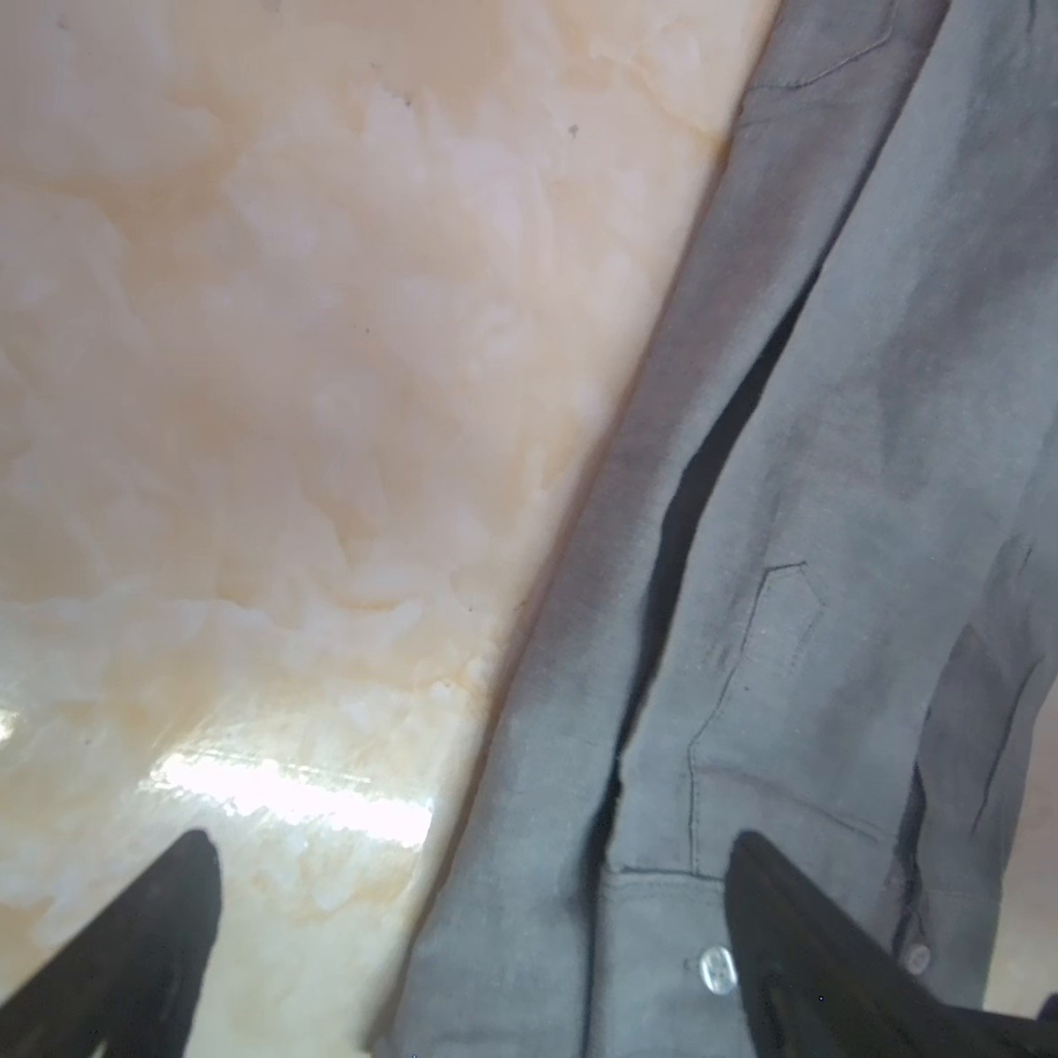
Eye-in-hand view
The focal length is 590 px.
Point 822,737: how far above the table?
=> 0.021 m.
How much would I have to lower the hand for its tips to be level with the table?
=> 0.066 m.
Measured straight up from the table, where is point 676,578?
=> 0.017 m.
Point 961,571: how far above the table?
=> 0.027 m.
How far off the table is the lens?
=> 0.146 m.
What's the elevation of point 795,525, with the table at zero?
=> 0.017 m.
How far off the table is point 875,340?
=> 0.015 m.
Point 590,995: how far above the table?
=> 0.019 m.
